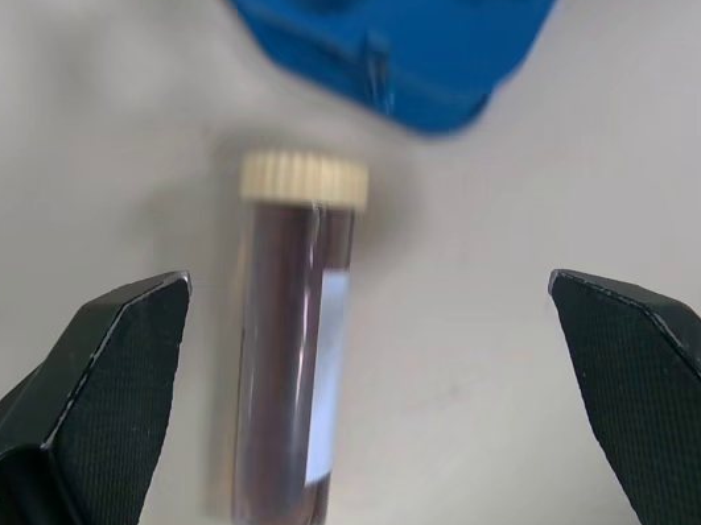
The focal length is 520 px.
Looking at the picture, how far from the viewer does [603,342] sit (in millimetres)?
87

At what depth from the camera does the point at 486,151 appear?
15.5cm

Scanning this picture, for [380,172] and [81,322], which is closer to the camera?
[81,322]

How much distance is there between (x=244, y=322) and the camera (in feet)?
0.478

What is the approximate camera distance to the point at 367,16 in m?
0.118

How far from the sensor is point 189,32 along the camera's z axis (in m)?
0.152

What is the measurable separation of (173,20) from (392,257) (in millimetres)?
96

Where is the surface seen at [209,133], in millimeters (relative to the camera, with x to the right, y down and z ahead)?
(-42, -38, 154)

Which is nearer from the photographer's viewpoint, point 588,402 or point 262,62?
point 588,402

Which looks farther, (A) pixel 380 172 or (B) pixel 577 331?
(A) pixel 380 172

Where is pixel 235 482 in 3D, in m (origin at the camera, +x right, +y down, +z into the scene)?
(-0.032, 0.062, 0.149)

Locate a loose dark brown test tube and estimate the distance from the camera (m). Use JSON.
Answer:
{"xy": [289, 362], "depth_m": 0.139}

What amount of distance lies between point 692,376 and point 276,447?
103mm

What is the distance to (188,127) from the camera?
15.4cm

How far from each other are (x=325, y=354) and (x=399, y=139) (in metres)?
0.066

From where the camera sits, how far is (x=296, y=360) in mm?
139

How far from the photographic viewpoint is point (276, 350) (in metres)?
0.139
